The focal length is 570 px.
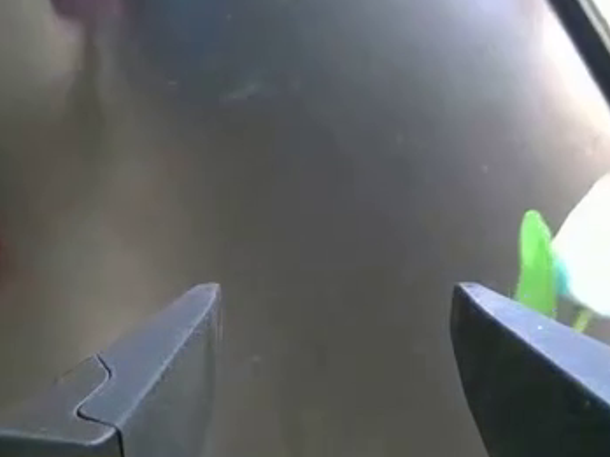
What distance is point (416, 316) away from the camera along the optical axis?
1.429ft

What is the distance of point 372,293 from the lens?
1.435 ft

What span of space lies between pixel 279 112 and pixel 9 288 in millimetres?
249

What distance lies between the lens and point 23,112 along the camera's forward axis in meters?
0.45

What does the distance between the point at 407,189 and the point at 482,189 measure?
0.07 m

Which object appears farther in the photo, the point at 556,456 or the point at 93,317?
the point at 93,317

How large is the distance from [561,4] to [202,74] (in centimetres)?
37.4

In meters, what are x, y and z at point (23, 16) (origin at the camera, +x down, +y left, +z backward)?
(-0.185, 0.245, -0.487)

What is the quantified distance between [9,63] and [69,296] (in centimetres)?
21.1

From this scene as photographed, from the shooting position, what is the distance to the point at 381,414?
1.328 ft

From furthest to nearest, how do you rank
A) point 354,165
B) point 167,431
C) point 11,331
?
point 354,165, point 11,331, point 167,431

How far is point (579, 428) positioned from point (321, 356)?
352mm

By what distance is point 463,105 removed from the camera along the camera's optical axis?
51.5 centimetres

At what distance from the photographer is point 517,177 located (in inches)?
19.45

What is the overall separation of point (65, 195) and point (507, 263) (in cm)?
35.1

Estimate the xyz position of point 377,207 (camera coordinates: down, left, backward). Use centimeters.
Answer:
(-1.7, -5.9, -46.5)

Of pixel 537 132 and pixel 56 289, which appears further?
pixel 537 132

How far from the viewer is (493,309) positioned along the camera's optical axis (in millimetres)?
92

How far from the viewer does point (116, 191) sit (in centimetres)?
43.9

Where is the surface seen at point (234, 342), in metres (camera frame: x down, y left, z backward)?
(0.081, 0.051, -0.410)

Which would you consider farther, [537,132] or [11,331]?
[537,132]

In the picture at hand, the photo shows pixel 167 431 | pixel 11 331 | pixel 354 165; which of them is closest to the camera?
pixel 167 431

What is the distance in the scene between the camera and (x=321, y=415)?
1.309ft
